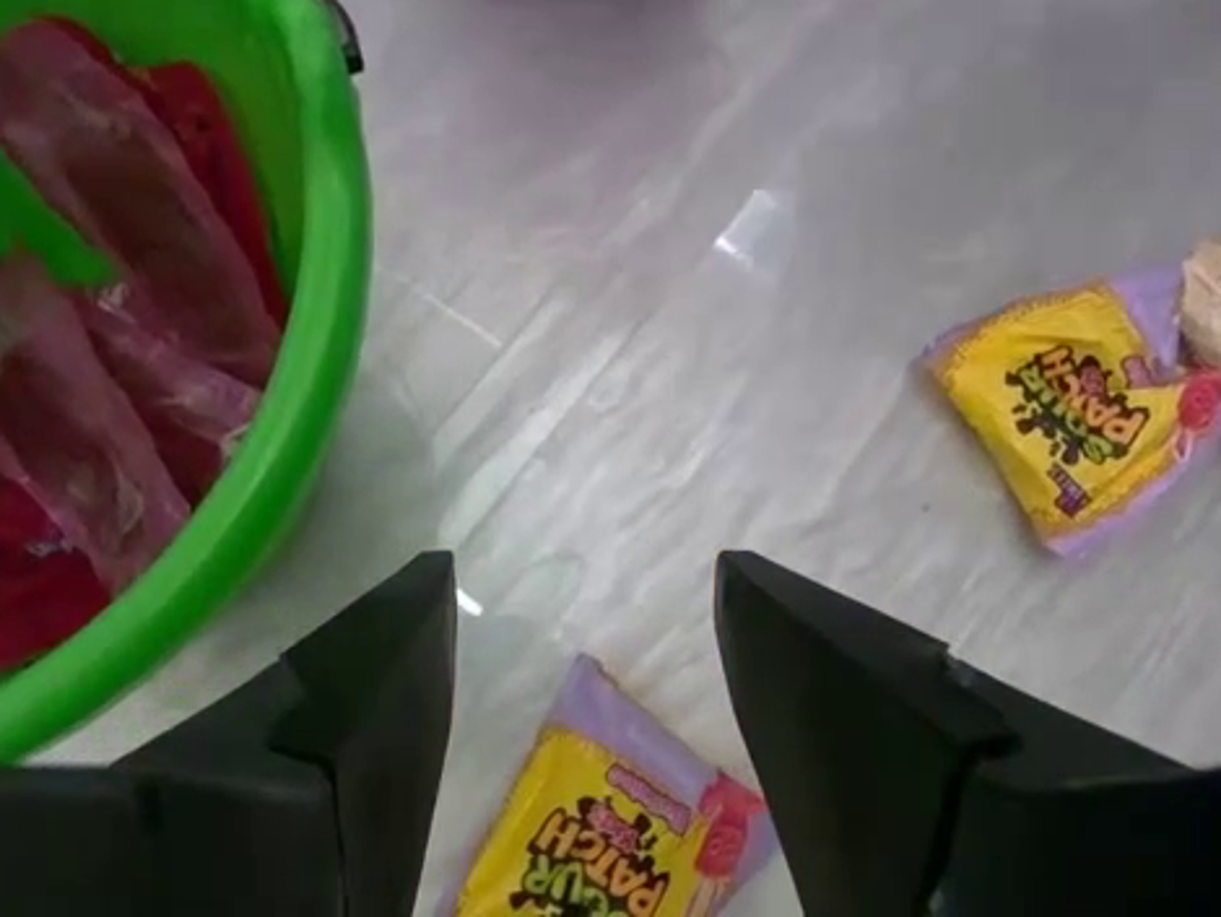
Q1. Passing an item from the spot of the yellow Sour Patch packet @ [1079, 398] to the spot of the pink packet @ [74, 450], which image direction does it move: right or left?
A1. left

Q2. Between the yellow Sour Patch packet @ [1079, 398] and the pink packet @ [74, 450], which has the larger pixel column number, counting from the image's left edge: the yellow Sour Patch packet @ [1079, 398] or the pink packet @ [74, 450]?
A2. the yellow Sour Patch packet

